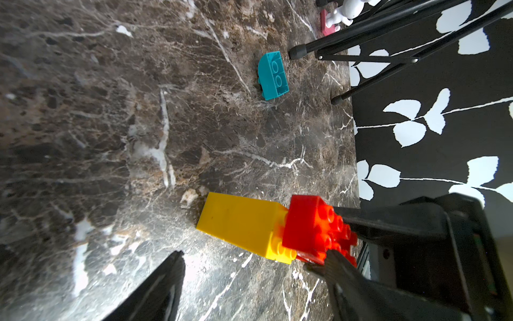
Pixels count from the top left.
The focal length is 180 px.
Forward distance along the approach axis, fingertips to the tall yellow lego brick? Around 3.0 centimeters forward.
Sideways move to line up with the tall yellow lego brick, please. Just about 0.5 centimeters to the left.
